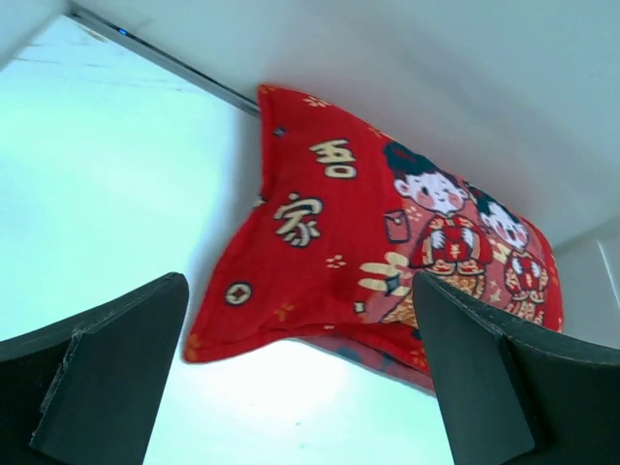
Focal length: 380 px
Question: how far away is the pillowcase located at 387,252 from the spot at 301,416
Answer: 248 mm

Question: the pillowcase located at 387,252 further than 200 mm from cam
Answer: yes

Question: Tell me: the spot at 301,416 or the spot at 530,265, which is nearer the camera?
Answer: the spot at 301,416

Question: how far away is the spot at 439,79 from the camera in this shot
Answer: 638 mm

